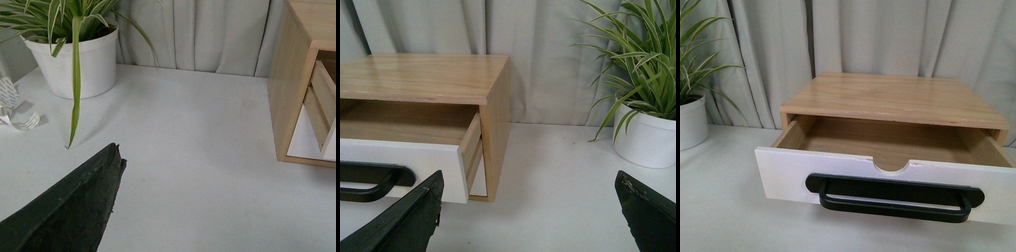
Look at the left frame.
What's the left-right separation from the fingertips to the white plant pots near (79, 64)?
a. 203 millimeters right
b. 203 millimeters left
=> b
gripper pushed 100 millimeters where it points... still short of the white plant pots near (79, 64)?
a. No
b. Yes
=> b
